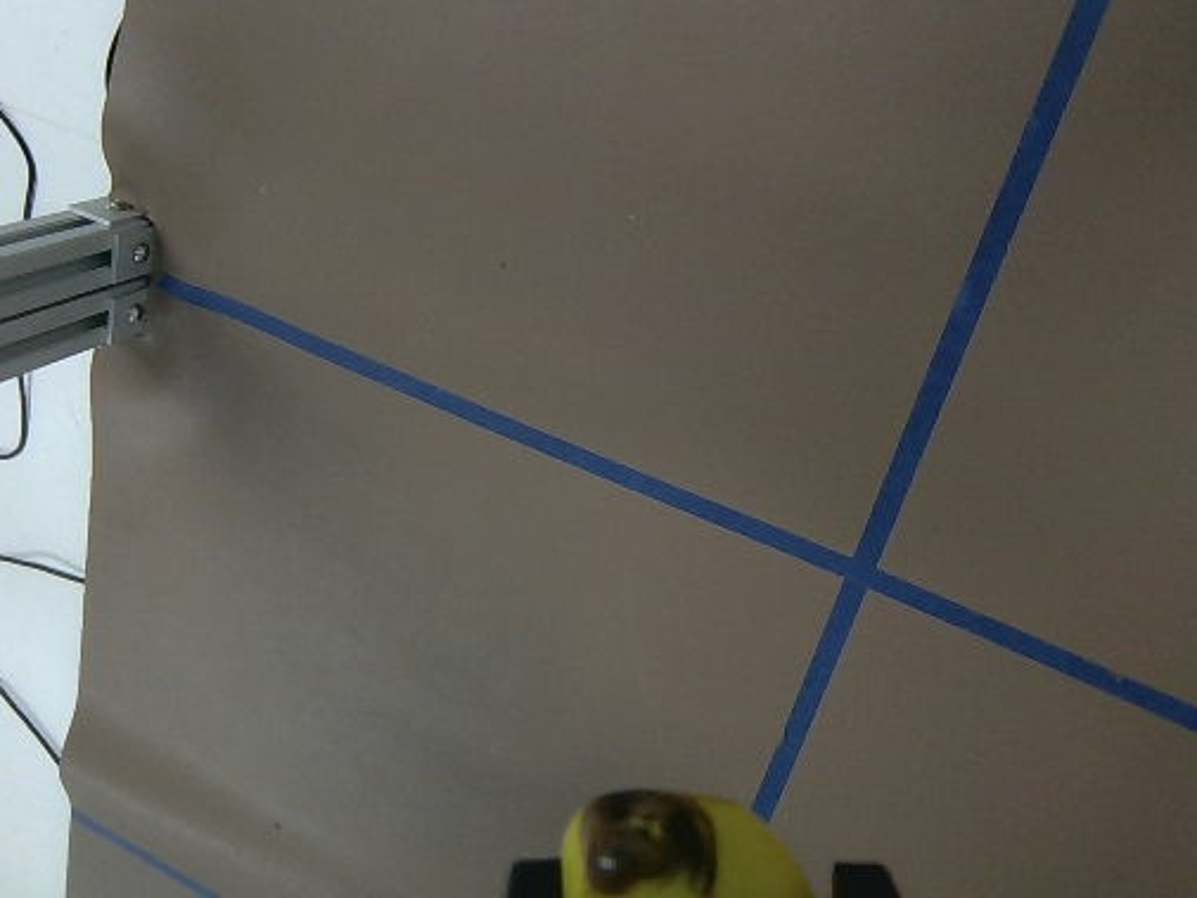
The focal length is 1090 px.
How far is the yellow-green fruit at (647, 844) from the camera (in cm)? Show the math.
Physical span ~ 3.0 cm
Opposite edges: (562, 844), (781, 844)
Apparent span = 781 - 562 = 219 px
Depth = focal length * physical span / apparent span = 1090 * 3.0 / 219 = 14.9 cm
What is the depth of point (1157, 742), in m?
0.42
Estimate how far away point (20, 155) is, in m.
0.71
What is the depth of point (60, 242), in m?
0.49
